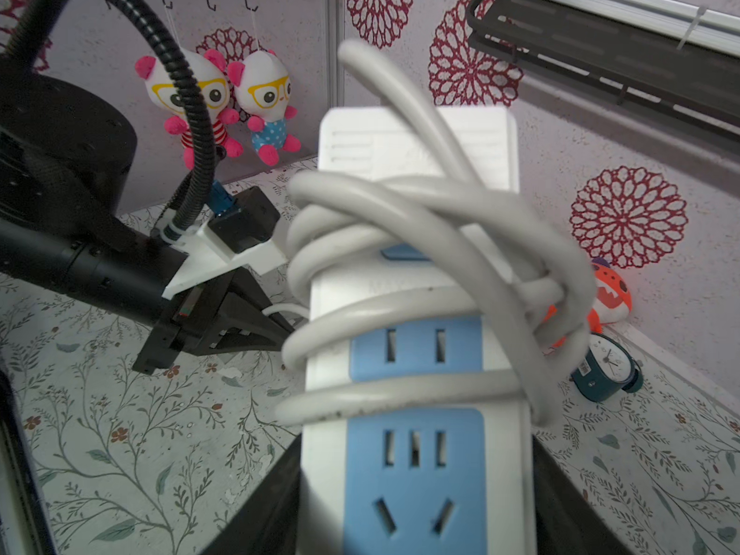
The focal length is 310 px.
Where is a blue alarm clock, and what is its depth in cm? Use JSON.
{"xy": [608, 372], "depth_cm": 46.6}
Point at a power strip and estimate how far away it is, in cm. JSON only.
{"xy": [418, 480], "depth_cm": 7.1}
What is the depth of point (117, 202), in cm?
19.1
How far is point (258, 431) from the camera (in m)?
0.386
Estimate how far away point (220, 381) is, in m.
0.416
